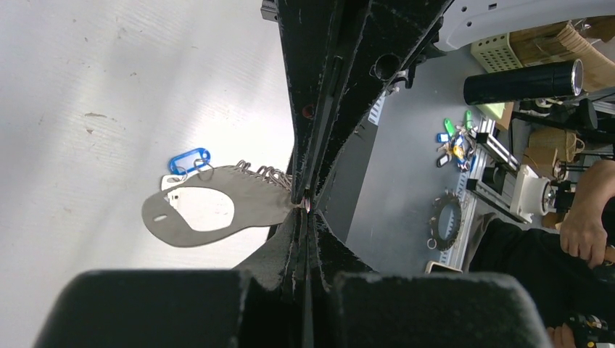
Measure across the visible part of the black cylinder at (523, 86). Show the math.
True size ≈ 6.6 cm
Edges: (521, 68), (525, 99)
Size in the image = sqrt((525 - 521)^2 + (99 - 68)^2) = 31 px
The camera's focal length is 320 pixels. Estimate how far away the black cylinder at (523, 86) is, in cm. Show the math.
Depth = focal length * true size / size in the image = 320 * 6.6 / 31 = 68.1 cm
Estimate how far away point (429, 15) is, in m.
0.090
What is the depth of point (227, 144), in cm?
39.2
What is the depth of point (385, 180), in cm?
59.2
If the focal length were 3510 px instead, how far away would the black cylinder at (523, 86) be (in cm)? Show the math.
Depth = focal length * true size / size in the image = 3510 * 6.6 / 31 = 747.3 cm
